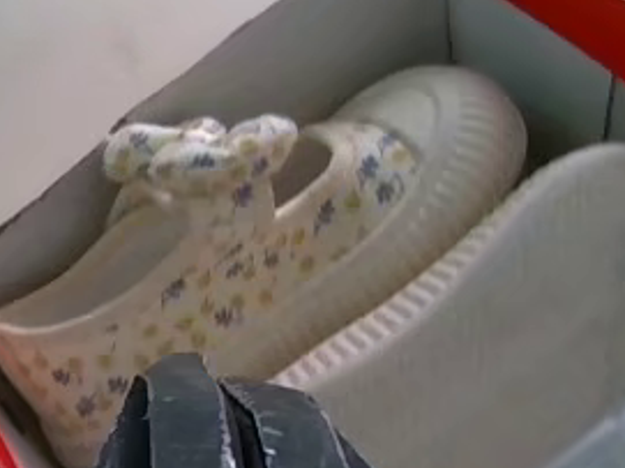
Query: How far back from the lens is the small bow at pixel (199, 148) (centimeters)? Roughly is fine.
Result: about 24 cm
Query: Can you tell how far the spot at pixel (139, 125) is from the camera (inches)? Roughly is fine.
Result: about 10 in
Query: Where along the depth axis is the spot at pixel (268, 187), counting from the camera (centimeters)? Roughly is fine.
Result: about 24 cm
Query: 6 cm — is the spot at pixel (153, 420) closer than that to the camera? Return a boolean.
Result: false
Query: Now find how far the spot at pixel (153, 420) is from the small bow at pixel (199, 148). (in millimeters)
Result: about 171 mm
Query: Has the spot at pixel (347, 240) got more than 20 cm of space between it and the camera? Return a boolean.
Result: true
